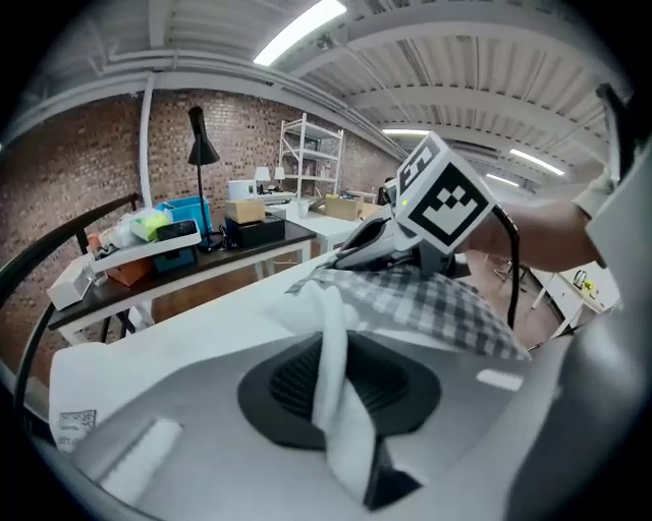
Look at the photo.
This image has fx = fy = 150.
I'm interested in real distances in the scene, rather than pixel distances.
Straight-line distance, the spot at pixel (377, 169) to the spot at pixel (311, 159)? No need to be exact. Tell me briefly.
Estimated: 2.9 metres.
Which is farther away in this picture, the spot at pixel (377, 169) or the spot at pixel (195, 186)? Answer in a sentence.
The spot at pixel (377, 169) is deeper.
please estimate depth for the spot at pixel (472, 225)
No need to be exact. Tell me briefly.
Approximately 0.1 metres.
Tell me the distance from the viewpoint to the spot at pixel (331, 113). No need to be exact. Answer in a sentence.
It's 2.7 metres away.
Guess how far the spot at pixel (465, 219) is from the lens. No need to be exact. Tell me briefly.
About 0.1 metres.
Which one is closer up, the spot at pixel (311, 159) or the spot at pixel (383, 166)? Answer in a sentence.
I'd say the spot at pixel (311, 159).
